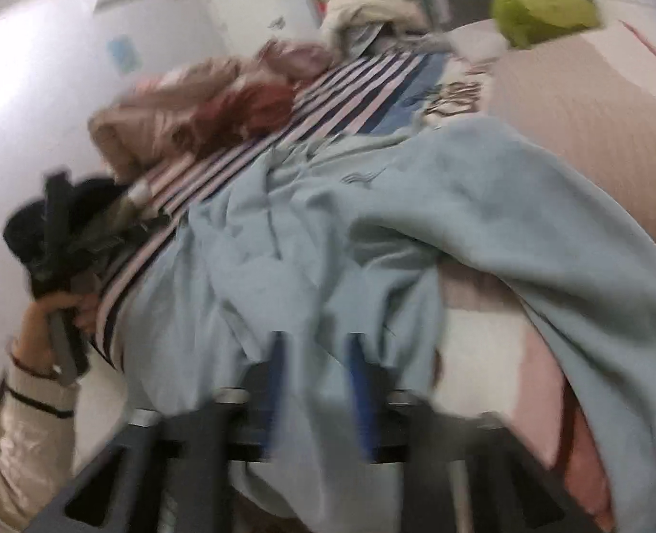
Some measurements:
**Question:** So how far is the spot at column 196, row 272 from the spot at column 242, row 260?
1: 1.1 cm 2: 6.3 cm 3: 2.0 cm 4: 3.6 cm
**Answer:** 2

**Question:** Depth estimate for the spot at column 242, row 260, please.
1: 37.7 cm 2: 19.1 cm 3: 26.8 cm
**Answer:** 3

**Question:** Would you say the spot at column 196, row 272 or the spot at column 334, row 467 is farther from the camera?
1: the spot at column 334, row 467 2: the spot at column 196, row 272
**Answer:** 2

**Question:** How far is the spot at column 415, row 408 from me, looking through this camera?
1: 7.7 cm 2: 3.7 cm 3: 1.8 cm
**Answer:** 1

**Question:** Taking the spot at column 548, row 395 as the closer one, how much farther is the spot at column 287, row 113?
1: 50.5 cm 2: 26.2 cm 3: 13.6 cm 4: 7.1 cm
**Answer:** 1

